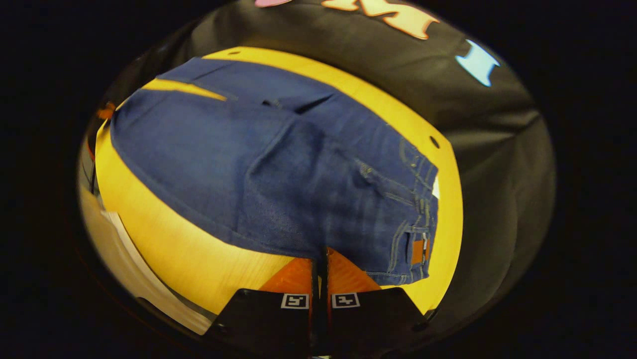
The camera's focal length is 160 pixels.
### Report the depth value at point column 247, row 153.
18.1 cm.

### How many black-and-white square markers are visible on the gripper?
Two markers

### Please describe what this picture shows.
A wide-angle view from a gripper shows a pair of blue jeans lying on a yellow surface, with a dark fabric backdrop and colorful letters behind it.

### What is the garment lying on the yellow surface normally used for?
It is normally worn to clothe the legs and lower body.

### Is point column 207, row 136 farther from the camera than the waist at pixel column 423, row 219? Answer yes or no.
No.

### Between point column 382, row 196 and point column 231, row 162, which is nearer the lens?
Point column 231, row 162.

